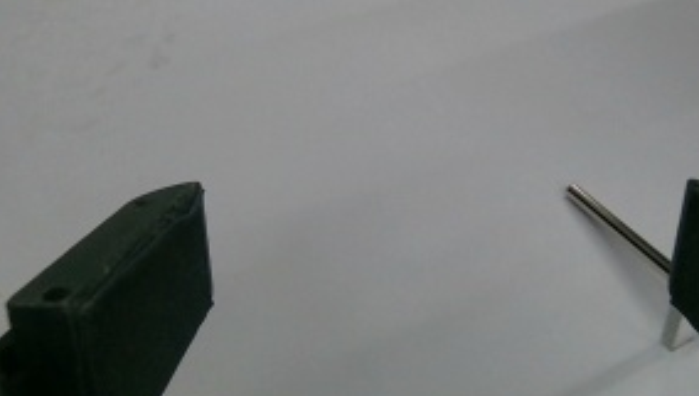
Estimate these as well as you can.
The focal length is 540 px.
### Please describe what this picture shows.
The picture shows two dark gripper fingers at the left and right edges above a plain, pale surface, with a thin metallic rod partly hidden behind the right finger.

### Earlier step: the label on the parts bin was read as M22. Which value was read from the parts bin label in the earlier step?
M22

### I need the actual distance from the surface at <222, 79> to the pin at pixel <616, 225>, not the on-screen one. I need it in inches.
7.9 inches

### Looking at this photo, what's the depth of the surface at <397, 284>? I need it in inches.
7.6 inches

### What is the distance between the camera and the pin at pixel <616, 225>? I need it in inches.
7.8 inches

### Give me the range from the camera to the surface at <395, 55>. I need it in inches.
11.2 inches

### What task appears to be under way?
Possibly picking up a metal rod.

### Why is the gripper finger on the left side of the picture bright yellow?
The finger on the left is not bright yellow; it is a very dark, nearly black colour.

